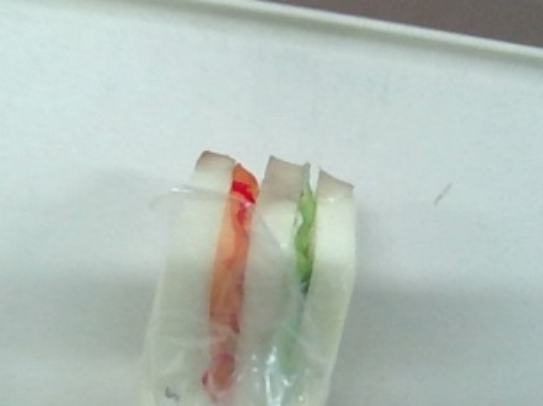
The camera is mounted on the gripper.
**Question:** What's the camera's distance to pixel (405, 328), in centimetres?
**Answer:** 26.2 centimetres

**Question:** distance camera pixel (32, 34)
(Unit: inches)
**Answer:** 9.6 inches

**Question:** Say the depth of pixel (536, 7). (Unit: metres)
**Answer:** 0.269 metres

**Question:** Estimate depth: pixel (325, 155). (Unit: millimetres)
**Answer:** 257 millimetres

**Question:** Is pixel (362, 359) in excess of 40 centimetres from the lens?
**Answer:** no

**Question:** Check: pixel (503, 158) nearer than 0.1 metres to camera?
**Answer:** no

